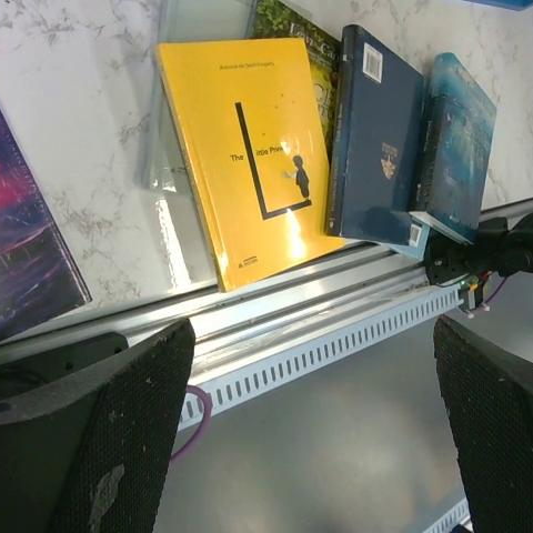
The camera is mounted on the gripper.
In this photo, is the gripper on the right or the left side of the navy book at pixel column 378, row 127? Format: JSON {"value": "left"}
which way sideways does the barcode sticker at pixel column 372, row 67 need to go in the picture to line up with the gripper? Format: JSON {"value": "left"}
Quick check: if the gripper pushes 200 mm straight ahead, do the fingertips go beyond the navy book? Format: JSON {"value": false}
